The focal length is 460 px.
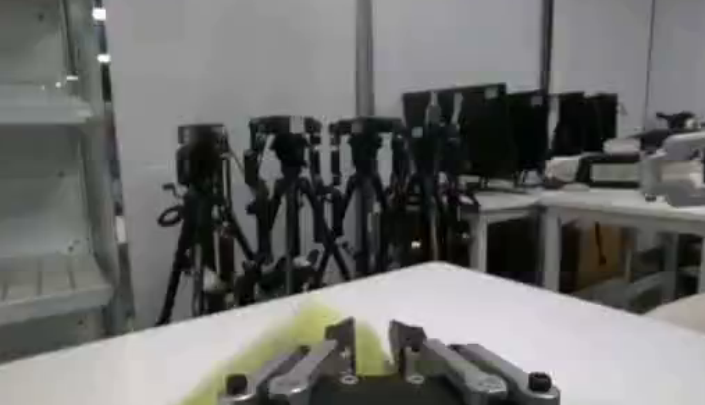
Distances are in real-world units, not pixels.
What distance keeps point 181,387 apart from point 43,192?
0.977 m

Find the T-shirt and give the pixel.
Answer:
(288,337)

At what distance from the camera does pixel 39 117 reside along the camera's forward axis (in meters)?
0.841

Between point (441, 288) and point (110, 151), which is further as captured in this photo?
point (110, 151)

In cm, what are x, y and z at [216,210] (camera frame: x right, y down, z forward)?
(-32.6, 2.1, 109.5)

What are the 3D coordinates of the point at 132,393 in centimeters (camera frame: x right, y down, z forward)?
(-19.8, 17.2, 40.1)

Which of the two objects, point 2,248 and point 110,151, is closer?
point 110,151

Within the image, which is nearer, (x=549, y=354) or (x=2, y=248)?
(x=549, y=354)

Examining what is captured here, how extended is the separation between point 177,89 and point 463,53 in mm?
1402

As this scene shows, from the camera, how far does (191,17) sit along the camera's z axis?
152.7 cm

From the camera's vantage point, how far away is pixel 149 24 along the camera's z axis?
4.759 feet

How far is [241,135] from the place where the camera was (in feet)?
5.415

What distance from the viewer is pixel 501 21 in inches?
95.02

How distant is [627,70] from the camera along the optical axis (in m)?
3.107

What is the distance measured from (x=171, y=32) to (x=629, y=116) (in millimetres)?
3010

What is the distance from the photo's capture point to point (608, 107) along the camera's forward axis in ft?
7.750

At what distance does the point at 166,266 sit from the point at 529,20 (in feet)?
7.369

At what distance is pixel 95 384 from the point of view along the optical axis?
0.416 metres
